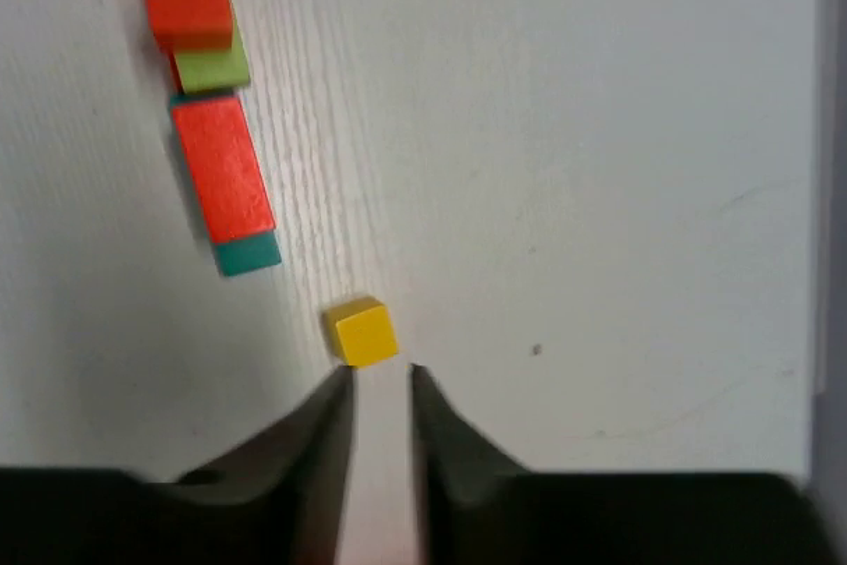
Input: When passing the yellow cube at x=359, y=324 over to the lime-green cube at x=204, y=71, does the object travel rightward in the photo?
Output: No
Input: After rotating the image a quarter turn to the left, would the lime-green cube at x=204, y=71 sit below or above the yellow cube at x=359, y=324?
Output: Below
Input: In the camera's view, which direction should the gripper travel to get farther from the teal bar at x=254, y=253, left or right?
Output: Right
